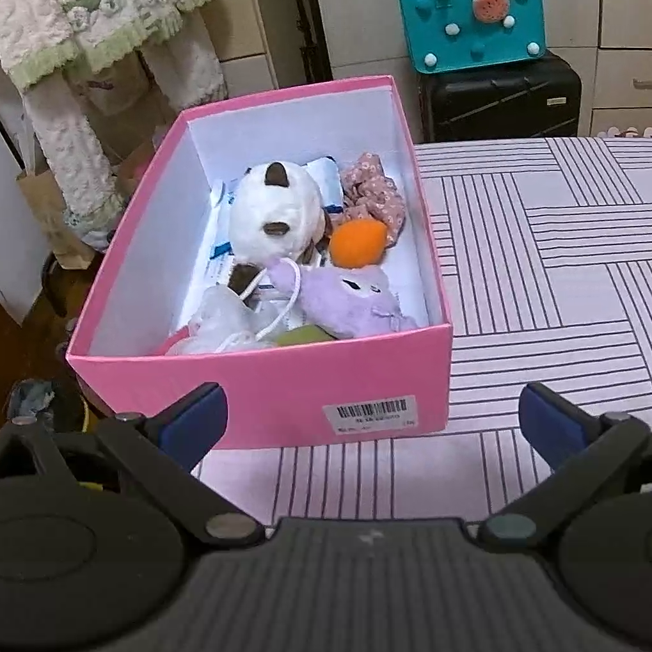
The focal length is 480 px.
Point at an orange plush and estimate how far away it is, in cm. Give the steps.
Pixel: (357, 242)
Opposite edges: (329, 242), (387, 242)
Apparent size = 387 - 329 = 58 px
True size ≈ 4.4 cm
Distance from the camera = focal length · true size / apparent size = 480 · 4.4 / 58 = 36.4 cm
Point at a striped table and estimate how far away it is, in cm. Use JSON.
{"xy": [619, 265], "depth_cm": 36.0}
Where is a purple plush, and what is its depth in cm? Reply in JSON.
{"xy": [354, 294], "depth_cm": 29.5}
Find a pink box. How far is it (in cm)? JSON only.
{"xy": [272, 386], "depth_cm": 23.0}
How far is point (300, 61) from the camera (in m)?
1.30
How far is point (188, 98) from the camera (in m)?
1.12
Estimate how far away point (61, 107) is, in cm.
70.6
